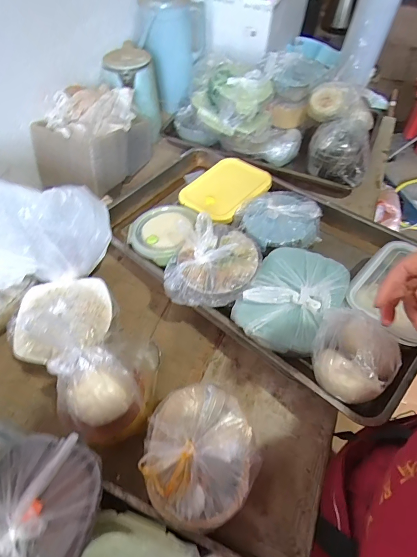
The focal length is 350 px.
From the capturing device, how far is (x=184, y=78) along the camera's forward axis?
102.3 cm

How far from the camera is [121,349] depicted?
0.539 m

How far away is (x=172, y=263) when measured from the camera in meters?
0.633

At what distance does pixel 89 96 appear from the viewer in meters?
0.795

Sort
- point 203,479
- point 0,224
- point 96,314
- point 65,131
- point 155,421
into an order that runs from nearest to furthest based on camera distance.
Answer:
point 203,479 < point 155,421 < point 0,224 < point 96,314 < point 65,131

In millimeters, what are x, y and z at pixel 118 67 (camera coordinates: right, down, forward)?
(-232, -542, 897)

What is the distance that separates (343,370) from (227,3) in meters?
1.227

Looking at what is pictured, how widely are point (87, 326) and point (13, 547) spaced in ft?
1.033

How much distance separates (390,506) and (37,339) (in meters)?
0.540

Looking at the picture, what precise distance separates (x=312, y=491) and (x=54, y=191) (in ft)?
2.047

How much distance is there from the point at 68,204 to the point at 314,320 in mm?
456

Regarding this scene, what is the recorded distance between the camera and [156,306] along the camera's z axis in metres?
0.717

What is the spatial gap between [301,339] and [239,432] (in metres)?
0.162

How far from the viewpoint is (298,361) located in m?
0.570

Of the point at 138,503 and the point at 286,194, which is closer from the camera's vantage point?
the point at 138,503

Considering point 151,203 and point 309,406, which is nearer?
point 309,406

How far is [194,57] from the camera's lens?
103.0 centimetres

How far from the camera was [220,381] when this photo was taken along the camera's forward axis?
61.3 cm

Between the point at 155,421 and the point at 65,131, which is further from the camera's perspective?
the point at 65,131

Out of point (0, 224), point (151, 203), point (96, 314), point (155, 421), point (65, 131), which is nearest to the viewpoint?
point (155, 421)

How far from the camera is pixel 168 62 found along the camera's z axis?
3.368ft

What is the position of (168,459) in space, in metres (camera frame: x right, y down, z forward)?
(-0.052, 0.238, 0.460)

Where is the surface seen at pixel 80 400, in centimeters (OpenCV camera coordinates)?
(-17.4, 16.5, 47.2)
